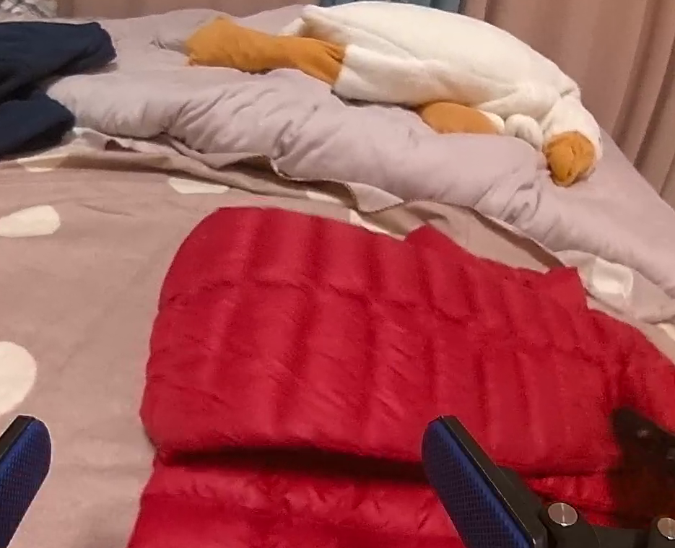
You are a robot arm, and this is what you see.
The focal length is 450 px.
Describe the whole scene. A red quilted garment lies folded on a bed with a spotted cover, with the gripper's two fingers at the bottom of the view. Behind it are a bunched pale duvet, a white and orange plush toy and some dark fabric. Curtains hang in the background.
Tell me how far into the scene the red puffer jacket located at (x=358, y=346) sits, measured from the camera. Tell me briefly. Its depth is about 0.222 m.
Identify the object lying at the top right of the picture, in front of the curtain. It is a white and orange plush toy that looks like a goose.
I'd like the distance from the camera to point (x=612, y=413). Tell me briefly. Maybe 0.238 m.
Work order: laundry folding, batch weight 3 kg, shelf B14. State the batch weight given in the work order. 3 kg
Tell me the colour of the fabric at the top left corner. The fabric is dark navy blue.
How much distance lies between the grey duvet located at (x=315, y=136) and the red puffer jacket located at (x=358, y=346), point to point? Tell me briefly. Roughly 0.310 m.
